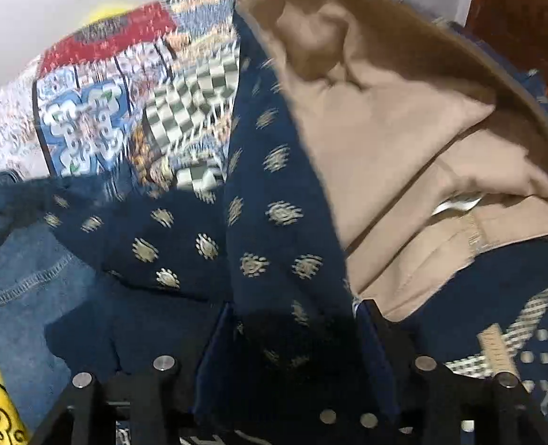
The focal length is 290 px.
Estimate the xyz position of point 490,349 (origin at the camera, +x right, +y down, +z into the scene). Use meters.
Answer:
(0.117, 0.069, 0.115)

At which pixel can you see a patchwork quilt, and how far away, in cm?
[114,90], 32.0 cm

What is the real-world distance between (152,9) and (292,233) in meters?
0.553

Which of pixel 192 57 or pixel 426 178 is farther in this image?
pixel 192 57

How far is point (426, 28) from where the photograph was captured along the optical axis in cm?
12.7

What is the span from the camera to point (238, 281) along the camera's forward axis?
0.114m

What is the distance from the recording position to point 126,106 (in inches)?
13.10

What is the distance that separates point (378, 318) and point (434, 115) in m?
0.112

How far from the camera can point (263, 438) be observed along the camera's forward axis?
0.116 meters

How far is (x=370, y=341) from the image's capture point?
0.277 ft

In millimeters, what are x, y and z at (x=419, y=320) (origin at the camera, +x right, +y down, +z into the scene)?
(77, 52, 136)

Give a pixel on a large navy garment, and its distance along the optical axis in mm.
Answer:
(275, 223), 112 mm

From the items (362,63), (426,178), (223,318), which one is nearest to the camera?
(223,318)

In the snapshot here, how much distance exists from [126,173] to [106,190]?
29mm

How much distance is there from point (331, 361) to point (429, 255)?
0.238 ft

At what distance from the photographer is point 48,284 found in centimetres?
21.5

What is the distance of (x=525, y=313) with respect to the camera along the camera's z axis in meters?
0.122

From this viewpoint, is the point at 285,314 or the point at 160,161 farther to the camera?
the point at 160,161

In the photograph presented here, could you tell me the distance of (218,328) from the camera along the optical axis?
0.091 meters
